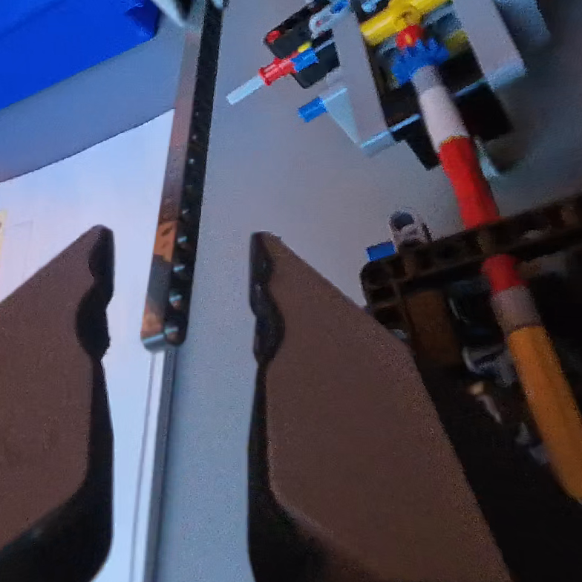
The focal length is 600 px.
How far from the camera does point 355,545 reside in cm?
6.9

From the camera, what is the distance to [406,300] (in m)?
0.14

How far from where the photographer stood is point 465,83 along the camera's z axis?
0.515 feet

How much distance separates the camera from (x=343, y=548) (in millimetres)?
68

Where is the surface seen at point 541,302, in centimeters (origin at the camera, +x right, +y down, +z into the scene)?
(5.0, 0.2, 13.7)

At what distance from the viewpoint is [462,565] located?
0.07 metres

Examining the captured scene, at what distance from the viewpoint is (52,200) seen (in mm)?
317

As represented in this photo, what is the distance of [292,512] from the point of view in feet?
0.23

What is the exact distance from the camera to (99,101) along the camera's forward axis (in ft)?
1.06

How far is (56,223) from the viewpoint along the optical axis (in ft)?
1.02
